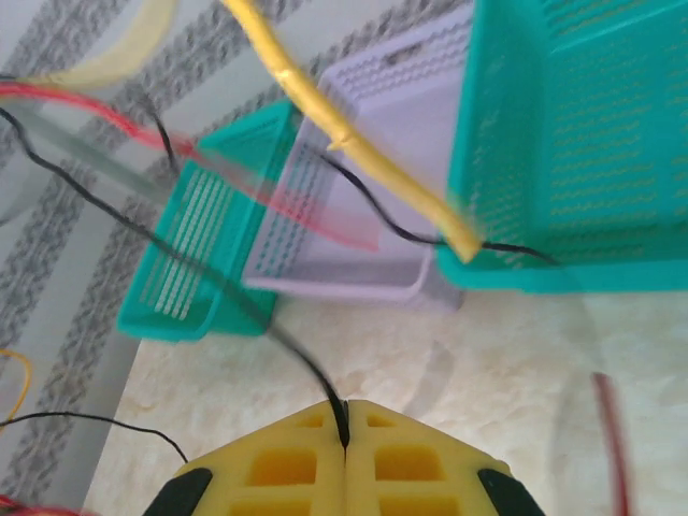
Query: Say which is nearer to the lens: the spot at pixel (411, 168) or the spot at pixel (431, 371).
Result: spot at pixel (431, 371)
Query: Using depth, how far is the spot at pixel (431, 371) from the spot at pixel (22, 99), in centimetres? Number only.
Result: 83.0
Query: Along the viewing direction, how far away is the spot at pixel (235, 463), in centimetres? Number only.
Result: 6.5
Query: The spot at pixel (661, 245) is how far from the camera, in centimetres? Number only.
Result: 31.1
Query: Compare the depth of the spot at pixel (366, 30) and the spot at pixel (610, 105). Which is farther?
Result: spot at pixel (366, 30)
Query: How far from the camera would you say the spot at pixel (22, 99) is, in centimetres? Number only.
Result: 73.6
